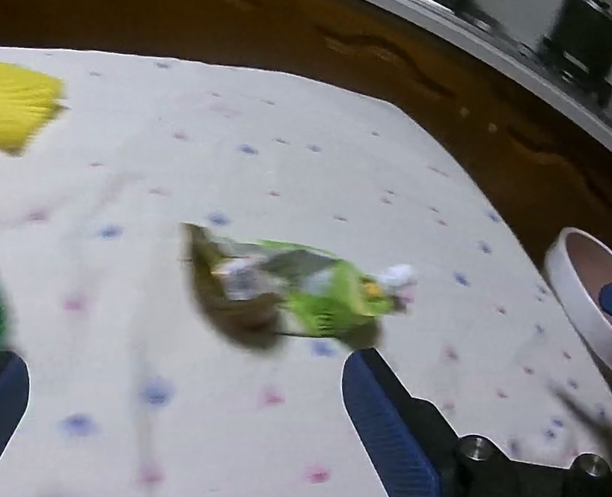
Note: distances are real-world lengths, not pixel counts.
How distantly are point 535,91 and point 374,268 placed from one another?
2.305ft

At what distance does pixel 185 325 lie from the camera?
0.750ft

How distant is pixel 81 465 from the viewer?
0.509 ft

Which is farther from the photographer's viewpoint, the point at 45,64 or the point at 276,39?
the point at 276,39

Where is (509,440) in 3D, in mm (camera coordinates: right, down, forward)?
(137, 119, 257)

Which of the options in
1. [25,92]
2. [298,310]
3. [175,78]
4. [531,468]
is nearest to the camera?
[531,468]

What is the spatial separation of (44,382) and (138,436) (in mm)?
48

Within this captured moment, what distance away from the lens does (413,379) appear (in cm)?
26.4

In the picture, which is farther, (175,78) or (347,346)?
(175,78)

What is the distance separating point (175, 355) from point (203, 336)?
0.065 ft

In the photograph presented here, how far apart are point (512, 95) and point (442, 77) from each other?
0.152 m

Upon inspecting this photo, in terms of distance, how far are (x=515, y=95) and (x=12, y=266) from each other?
91.5 cm

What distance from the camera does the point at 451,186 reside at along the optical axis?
0.472 m

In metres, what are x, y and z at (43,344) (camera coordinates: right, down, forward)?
(-0.118, 0.046, 0.184)

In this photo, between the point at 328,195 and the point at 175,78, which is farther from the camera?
the point at 175,78

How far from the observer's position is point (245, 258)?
0.747ft

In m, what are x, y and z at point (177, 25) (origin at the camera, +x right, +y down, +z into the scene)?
(-0.285, -0.541, 0.990)

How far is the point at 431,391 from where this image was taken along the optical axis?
0.263 meters

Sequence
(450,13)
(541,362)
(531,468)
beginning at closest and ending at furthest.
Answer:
(531,468) → (541,362) → (450,13)

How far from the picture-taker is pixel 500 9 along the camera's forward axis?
1190 mm

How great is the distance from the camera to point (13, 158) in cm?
26.2

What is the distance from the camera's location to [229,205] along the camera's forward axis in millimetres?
315

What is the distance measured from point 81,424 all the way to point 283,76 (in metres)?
0.458
